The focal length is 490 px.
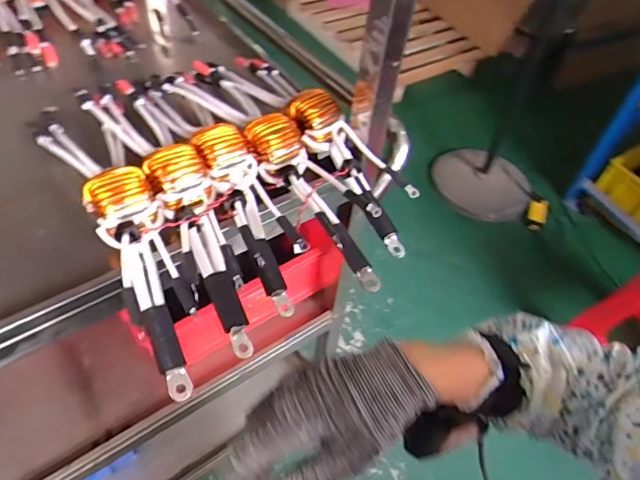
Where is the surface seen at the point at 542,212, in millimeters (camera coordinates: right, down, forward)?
(996, -122, 2199)

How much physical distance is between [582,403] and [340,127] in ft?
1.485

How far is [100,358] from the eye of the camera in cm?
90.9

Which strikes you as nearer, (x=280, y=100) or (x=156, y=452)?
(x=280, y=100)

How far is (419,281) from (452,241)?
0.411 metres

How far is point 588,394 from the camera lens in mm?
347

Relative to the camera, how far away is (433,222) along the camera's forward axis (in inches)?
82.72

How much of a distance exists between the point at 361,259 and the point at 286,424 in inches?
13.21

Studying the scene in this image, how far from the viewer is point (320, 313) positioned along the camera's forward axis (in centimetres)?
103.5

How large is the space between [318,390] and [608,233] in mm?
2278

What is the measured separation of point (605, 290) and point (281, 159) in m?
2.006

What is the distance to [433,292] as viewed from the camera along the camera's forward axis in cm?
177.0

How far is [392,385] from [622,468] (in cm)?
15.4

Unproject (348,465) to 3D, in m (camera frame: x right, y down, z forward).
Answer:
(0.016, 0.132, 0.288)

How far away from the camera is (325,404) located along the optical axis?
295 millimetres

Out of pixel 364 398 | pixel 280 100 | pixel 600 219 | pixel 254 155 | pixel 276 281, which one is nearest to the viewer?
pixel 364 398

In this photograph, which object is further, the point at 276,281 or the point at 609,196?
the point at 609,196

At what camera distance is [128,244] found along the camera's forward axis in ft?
1.709

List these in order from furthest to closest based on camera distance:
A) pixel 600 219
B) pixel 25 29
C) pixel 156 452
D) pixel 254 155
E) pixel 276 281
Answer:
pixel 600 219, pixel 156 452, pixel 25 29, pixel 254 155, pixel 276 281

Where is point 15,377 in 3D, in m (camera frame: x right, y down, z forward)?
(-0.525, 0.236, 0.849)

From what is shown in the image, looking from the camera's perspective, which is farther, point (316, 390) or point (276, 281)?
point (276, 281)

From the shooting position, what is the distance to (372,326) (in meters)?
1.729

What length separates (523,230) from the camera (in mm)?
2111
